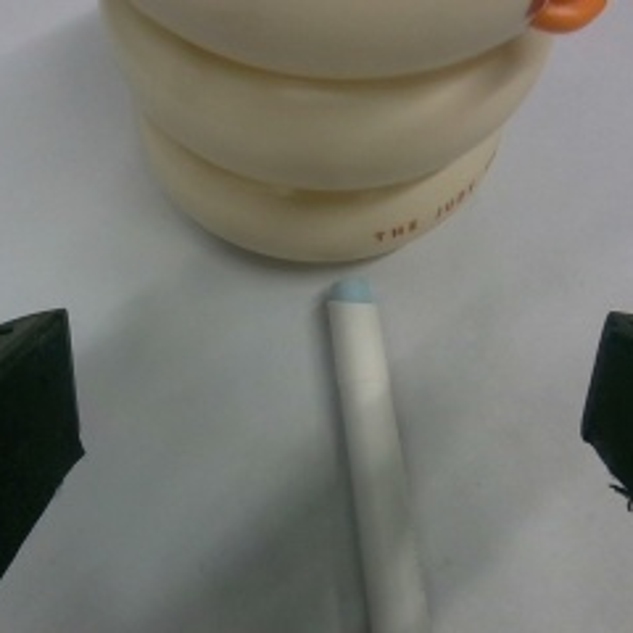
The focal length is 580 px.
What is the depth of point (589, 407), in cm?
9.3
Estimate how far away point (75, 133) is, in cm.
18.0
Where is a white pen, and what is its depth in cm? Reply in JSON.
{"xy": [391, 578], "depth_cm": 12.1}
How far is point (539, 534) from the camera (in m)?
0.135
